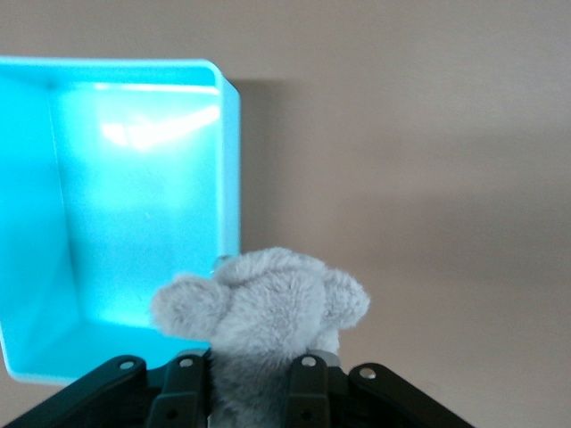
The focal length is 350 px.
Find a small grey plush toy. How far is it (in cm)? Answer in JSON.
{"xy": [272, 305], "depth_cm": 12.4}
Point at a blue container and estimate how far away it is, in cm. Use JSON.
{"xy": [119, 151], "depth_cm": 40.1}
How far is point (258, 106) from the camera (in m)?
0.372
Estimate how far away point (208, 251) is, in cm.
42.3
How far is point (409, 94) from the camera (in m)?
0.356
